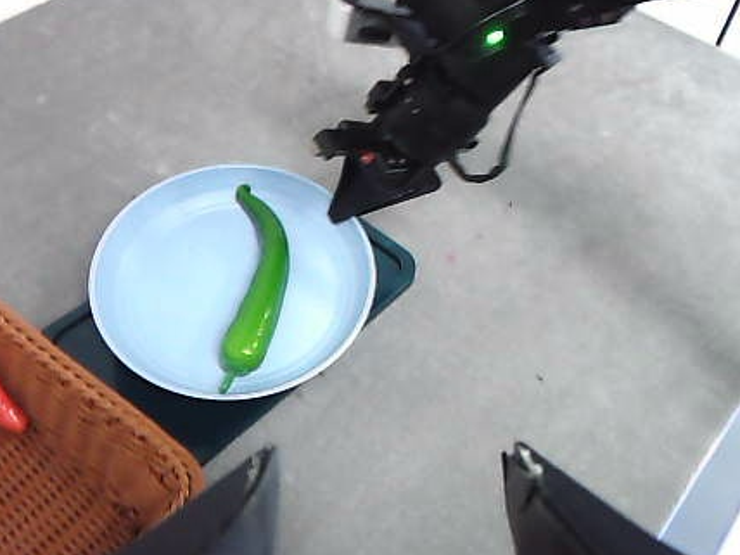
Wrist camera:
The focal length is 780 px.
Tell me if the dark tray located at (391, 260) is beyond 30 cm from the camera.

Yep.

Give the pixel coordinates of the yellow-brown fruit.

Not in view.

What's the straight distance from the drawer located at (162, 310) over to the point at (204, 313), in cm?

Not in view.

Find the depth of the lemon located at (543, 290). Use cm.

Can't see any lemon.

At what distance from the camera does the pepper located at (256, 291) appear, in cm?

60.2 cm.

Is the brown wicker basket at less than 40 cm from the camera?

Nope.

